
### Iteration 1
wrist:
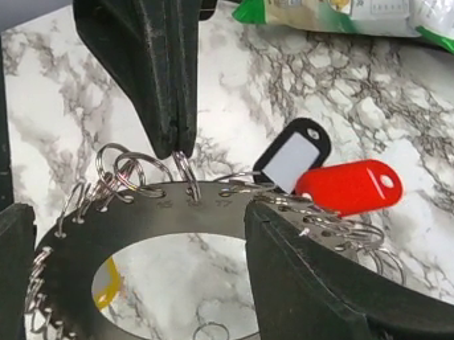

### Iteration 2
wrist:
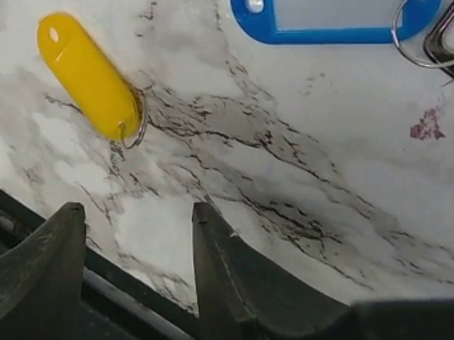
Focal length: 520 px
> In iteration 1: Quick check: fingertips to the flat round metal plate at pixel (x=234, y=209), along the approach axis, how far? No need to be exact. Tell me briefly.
Around 16 mm to go.

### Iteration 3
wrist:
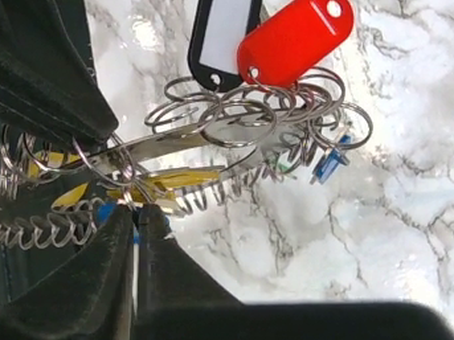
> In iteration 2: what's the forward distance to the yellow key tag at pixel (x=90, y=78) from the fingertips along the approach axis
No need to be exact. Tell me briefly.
Approximately 47 mm.
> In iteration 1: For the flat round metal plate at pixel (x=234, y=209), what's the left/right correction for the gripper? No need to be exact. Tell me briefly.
Approximately 32 mm right.
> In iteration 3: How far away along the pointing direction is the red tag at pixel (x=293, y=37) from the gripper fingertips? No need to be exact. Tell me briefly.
59 mm ahead.
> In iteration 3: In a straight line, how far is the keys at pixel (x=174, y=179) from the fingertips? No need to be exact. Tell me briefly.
approx 21 mm
